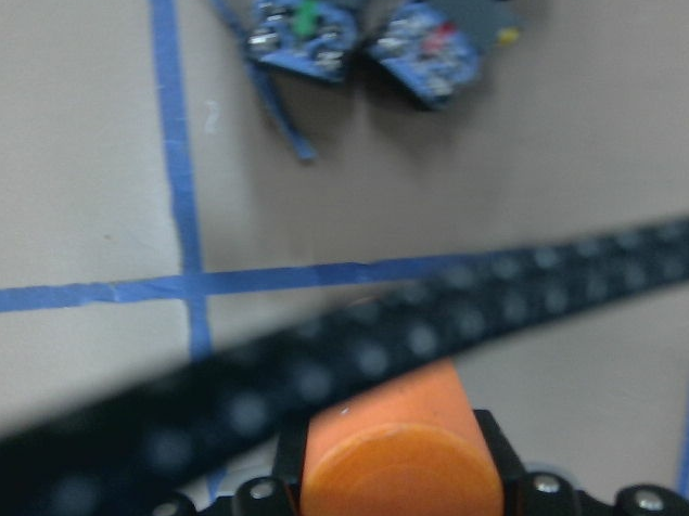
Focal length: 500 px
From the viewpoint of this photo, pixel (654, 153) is 21.7 centimetres away.
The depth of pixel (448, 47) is 17.3 centimetres.
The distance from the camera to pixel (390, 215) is 21.3 centimetres.
